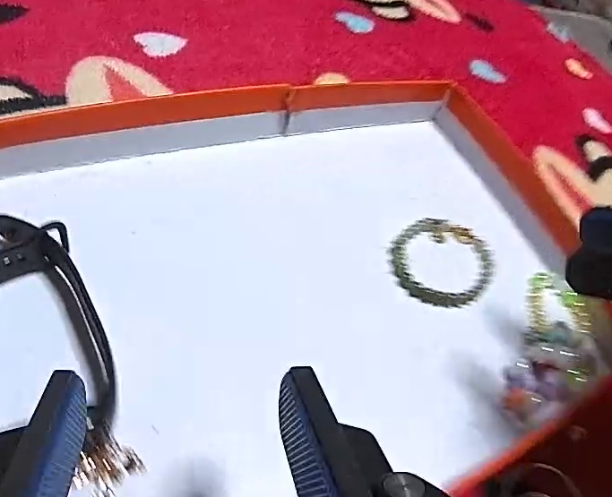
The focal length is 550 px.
Input: Of the two, the spot at (8,296) and the spot at (343,270), which is closest to the camera?
1. the spot at (343,270)
2. the spot at (8,296)
Output: 2
Input: Please tell me the depth of the spot at (123,189) as seen from the camera.
1. 0.11 meters
2. 0.46 meters
3. 0.23 meters
Output: 3
Input: From this vantage point, how far off is the spot at (359,299)?
1. 0.14 meters
2. 0.23 meters
Output: 2
Input: If I'm looking through this camera, how far away is the spot at (246,19)?
1. 0.36 meters
2. 0.23 meters
3. 0.15 meters
Output: 1
Input: What is the depth value of the spot at (411,161)?
1. 0.30 meters
2. 0.17 meters
Output: 1
